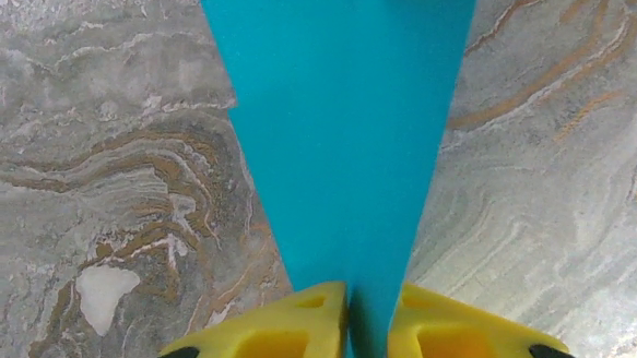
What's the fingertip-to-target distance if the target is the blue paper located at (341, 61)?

5.7 centimeters

